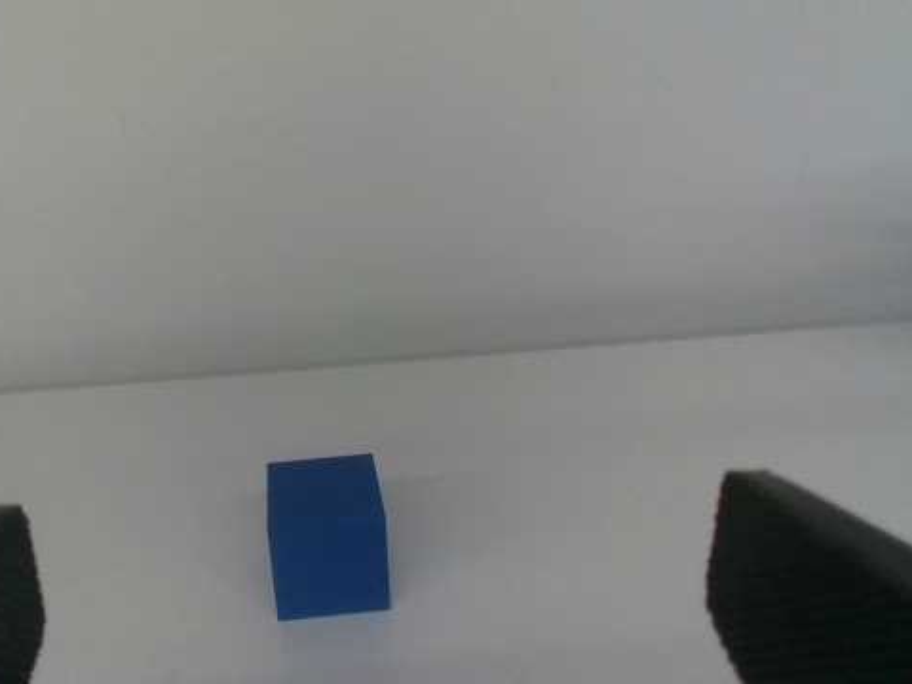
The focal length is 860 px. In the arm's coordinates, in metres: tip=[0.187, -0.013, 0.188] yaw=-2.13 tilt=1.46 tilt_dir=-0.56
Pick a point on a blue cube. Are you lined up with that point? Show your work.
Blue cube: pixel (329, 538)
Spot straight below the gripper: below the image
Gap right in the image ≈ -0.009 m
Gap up in the image ≈ 0.188 m
Image right, in the arm's axes = (cos(yaw), sin(yaw)) = (cos(-2.13), sin(-2.13)) = (-0.531, -0.848)
Image up, in the arm's axes = (-sin(yaw), cos(yaw)) = (0.848, -0.531)
Move = gap right × image right + gap up × image up = -0.009 × (-0.531, -0.848) + 0.188 × (0.848, -0.531) = (0.164, -0.092) m
New position = tip + move = (0.187, -0.013) + (0.164, -0.092) = (0.351, -0.105) m
Distance to move = √(0.164² + (-0.092)²) = 0.188 m
Lined up (within 0.02 m)? 0.188 ≥ 0.02, so no
